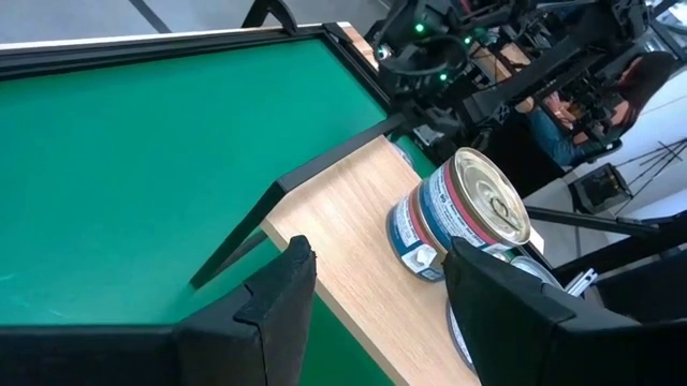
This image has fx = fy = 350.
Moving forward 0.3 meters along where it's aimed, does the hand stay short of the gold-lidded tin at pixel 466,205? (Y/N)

N.

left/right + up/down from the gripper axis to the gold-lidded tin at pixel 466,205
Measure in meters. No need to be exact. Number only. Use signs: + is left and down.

[-0.07, 0.03]

